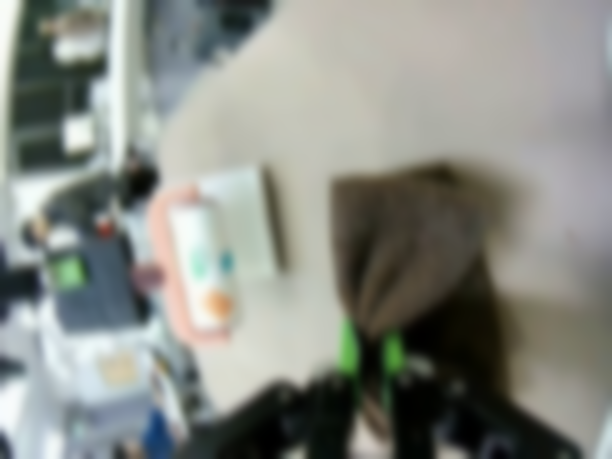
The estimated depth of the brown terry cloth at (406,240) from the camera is 13 cm.
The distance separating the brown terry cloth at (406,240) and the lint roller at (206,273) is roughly 17 cm.
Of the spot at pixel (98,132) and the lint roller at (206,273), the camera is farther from the spot at pixel (98,132).
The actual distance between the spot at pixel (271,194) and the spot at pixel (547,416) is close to 28 cm.
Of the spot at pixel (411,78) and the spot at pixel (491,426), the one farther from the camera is the spot at pixel (411,78).
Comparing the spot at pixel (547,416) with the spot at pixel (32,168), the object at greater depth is the spot at pixel (32,168).
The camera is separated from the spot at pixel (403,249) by 14 cm.
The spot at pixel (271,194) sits 32 cm from the camera.
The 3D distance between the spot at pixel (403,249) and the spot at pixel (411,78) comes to 10 cm.
